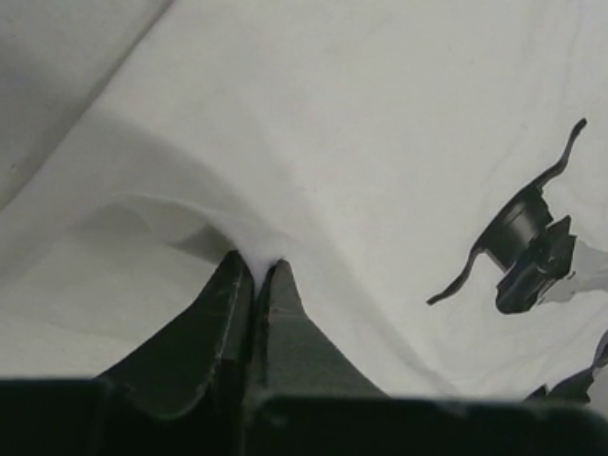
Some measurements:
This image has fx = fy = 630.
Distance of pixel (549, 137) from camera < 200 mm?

no

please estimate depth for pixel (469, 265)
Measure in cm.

around 31.9 cm

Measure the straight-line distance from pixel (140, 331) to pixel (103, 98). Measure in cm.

around 9.1 cm

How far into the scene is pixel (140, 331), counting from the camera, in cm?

around 22.6 cm

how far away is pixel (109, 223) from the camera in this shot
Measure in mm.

around 193 mm

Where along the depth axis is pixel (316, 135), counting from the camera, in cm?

around 21.9 cm

